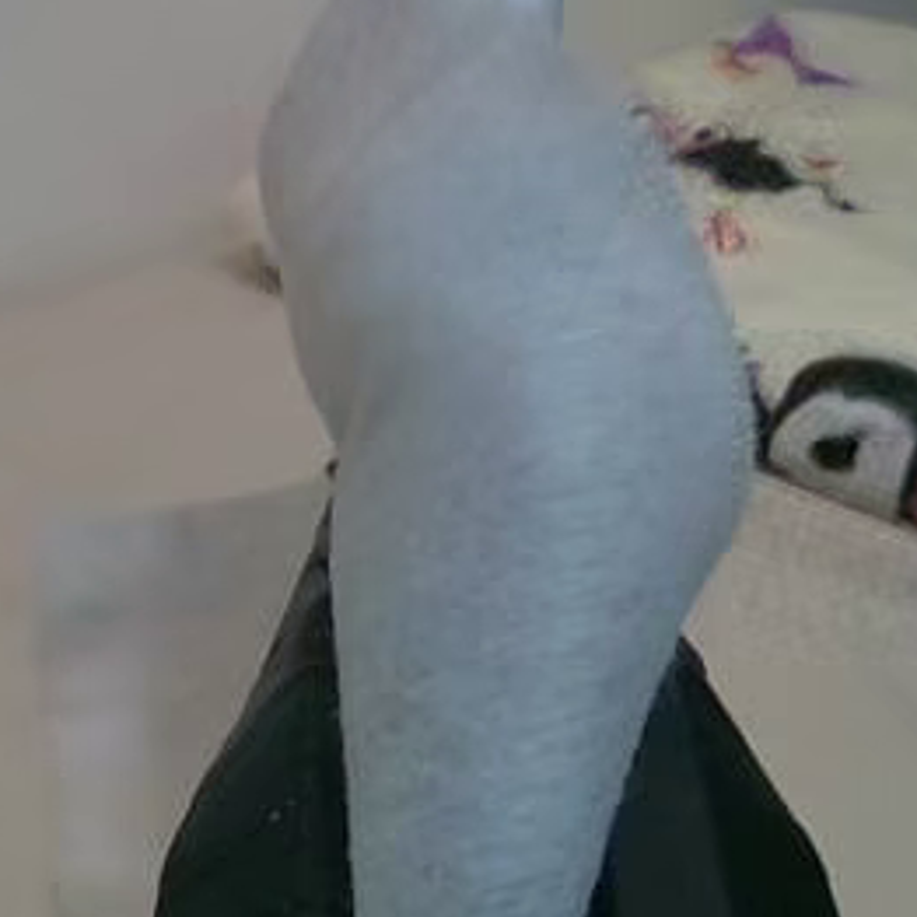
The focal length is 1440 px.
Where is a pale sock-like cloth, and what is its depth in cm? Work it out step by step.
Pixel: (519, 365)
Edges: (334, 580), (727, 539)
Apparent size = sqrt((727 - 334)**2 + (580 - 539)**2) = 395 px
Real size ~ 1.9 cm
Distance from the camera = focal length * real size / apparent size = 1440 * 1.9 / 395 = 6.9 cm
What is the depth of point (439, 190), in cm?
8.1
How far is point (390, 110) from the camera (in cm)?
9.3
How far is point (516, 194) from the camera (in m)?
0.077
